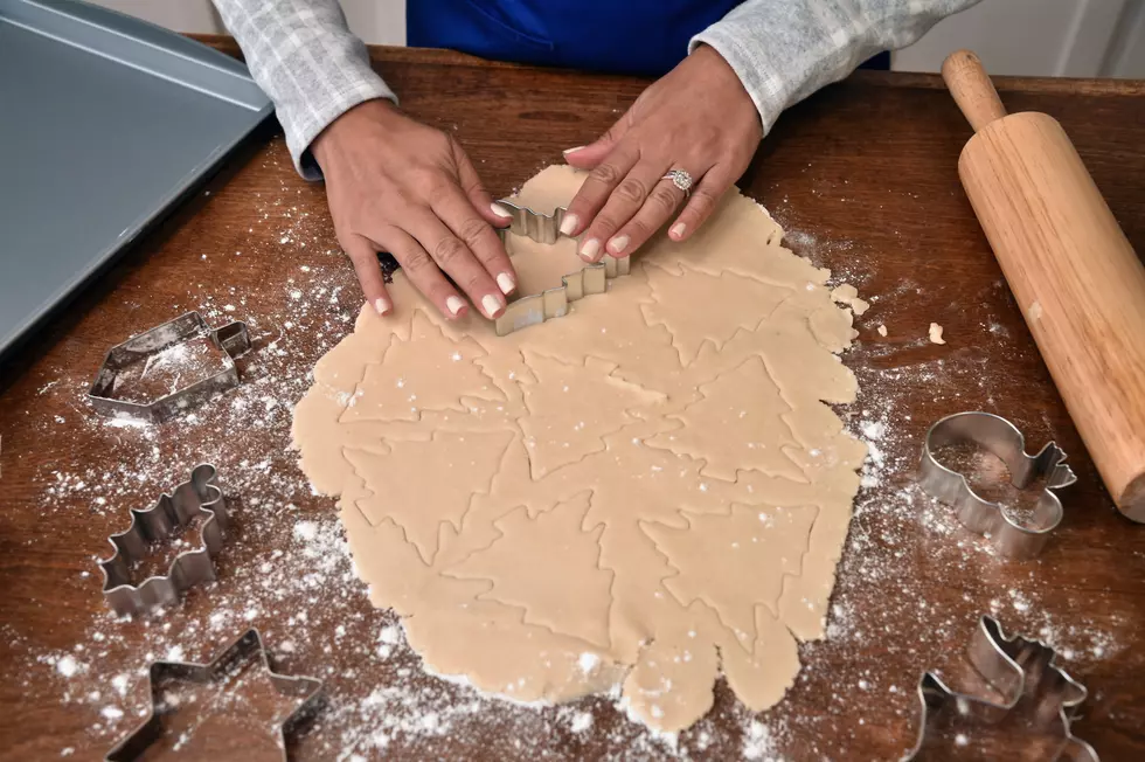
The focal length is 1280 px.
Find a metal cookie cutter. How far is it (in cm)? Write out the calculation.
Pixel: (1019, 477)
Edge pixels: (932, 425), (1053, 530)
Span in pixels = sqrt((1053 - 932)**2 + (530 - 425)**2) = 160 px
True span ~ 8.9 cm
Depth = focal length * true span / span in pixels = 1280 * 8.9 / 160 = 71.2 cm
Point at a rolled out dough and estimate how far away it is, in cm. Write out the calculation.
Pixel: (602, 471)
Edge pixels: (340, 508), (859, 443)
Span in pixels = sqrt((859 - 340)**2 + (508 - 443)**2) = 523 px
True span ~ 29.6 cm
Depth = focal length * true span / span in pixels = 1280 * 29.6 / 523 = 72.4 cm
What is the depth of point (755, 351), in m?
0.779
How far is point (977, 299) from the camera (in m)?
0.818
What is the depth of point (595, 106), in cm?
95.1
